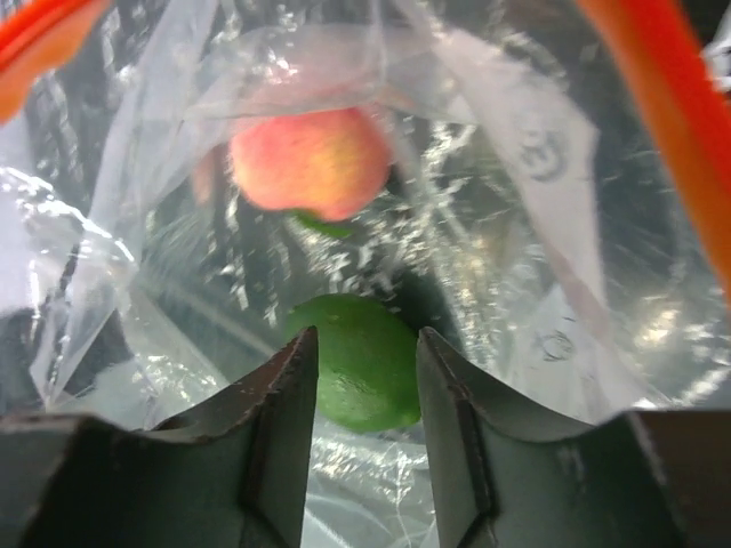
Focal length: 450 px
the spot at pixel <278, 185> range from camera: 0.205 metres.
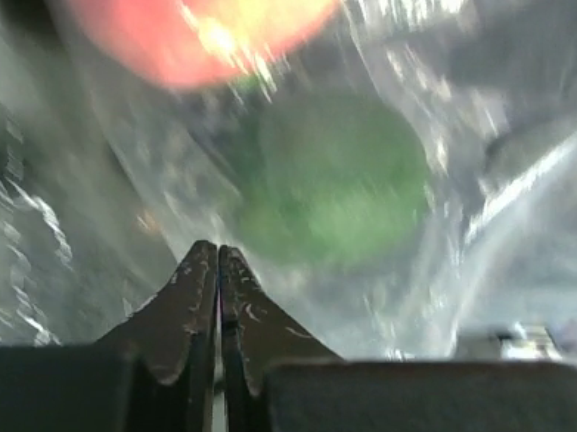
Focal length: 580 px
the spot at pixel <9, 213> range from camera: 0.168 metres.
